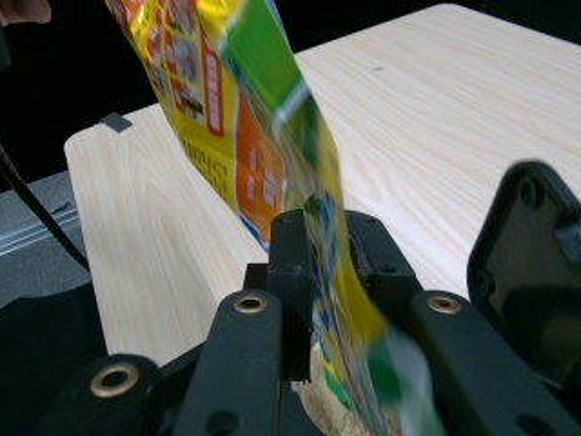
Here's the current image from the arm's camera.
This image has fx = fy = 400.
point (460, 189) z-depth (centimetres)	33.7
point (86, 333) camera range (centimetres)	36.8
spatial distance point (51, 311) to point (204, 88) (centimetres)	34.7
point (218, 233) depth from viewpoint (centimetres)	33.3
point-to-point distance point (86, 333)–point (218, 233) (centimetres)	16.6
